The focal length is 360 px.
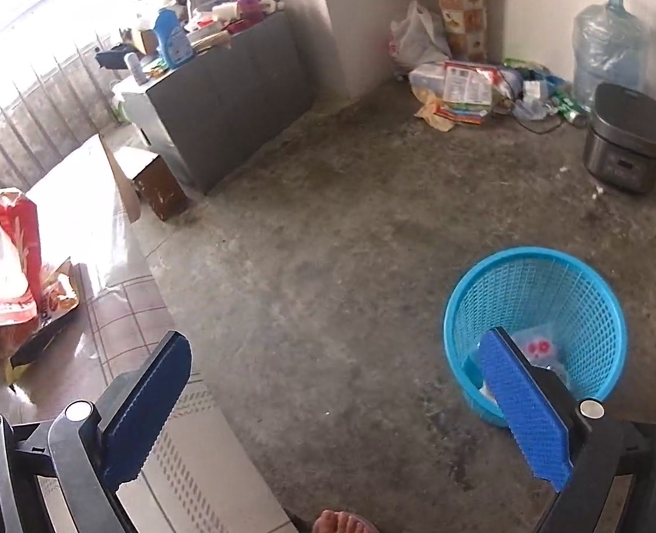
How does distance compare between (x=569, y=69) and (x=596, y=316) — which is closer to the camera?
(x=596, y=316)

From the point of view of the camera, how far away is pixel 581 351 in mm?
441

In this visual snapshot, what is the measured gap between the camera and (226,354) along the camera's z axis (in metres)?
0.735

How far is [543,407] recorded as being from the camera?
0.222 ft

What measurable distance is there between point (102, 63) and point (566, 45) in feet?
6.878

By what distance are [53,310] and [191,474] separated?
0.561 feet

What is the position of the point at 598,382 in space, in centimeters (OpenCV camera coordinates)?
(34.5, 15.8, 34.9)

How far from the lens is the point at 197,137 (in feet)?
3.241

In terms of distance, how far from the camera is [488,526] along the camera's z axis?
418mm

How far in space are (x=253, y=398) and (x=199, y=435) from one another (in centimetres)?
52.2

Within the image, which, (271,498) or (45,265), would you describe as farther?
(45,265)

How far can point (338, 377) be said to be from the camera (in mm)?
650

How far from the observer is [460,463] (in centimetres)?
49.8

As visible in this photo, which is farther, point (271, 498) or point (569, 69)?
point (569, 69)

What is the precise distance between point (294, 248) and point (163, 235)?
0.471 metres

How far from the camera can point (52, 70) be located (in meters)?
1.442

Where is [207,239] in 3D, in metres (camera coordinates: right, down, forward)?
(-0.339, -0.072, 0.971)
